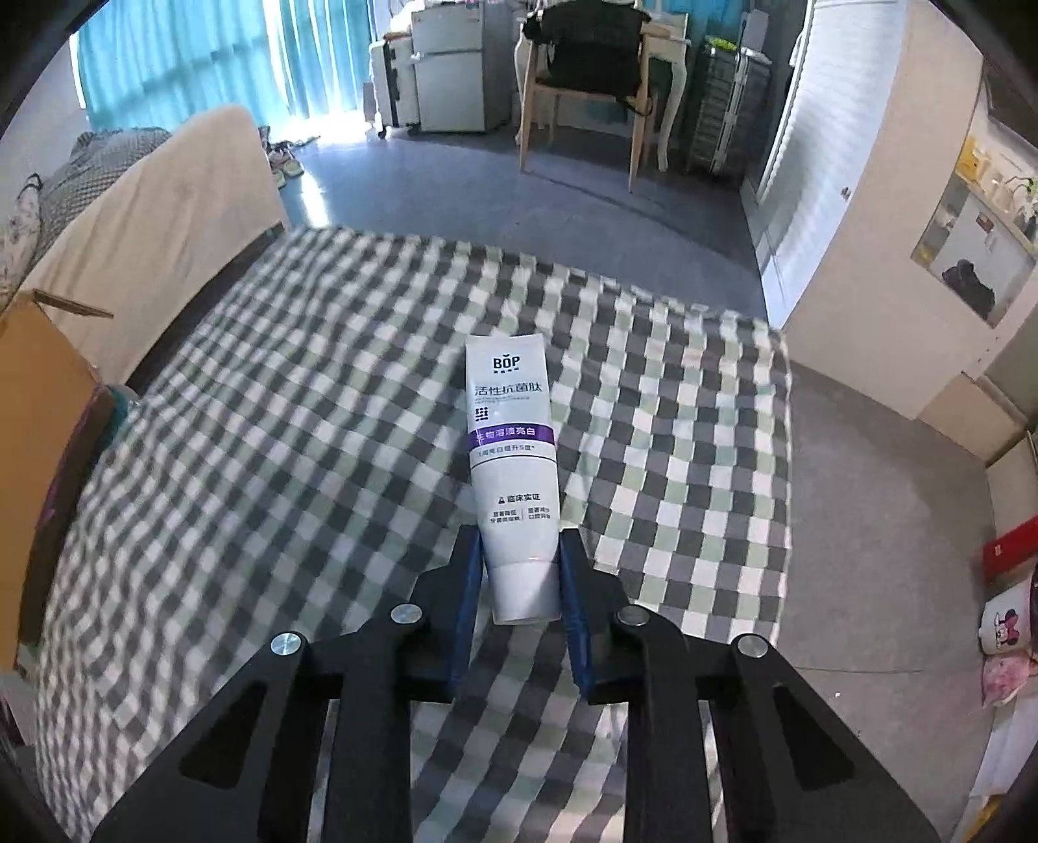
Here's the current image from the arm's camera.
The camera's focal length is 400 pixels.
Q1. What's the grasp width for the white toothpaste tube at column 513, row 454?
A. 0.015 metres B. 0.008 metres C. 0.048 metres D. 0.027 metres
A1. D. 0.027 metres

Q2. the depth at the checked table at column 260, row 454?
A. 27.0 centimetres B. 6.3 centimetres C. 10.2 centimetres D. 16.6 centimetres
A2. D. 16.6 centimetres

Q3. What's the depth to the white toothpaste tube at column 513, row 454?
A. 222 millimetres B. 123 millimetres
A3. B. 123 millimetres

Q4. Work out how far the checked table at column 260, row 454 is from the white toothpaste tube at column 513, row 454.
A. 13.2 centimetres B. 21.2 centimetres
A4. A. 13.2 centimetres

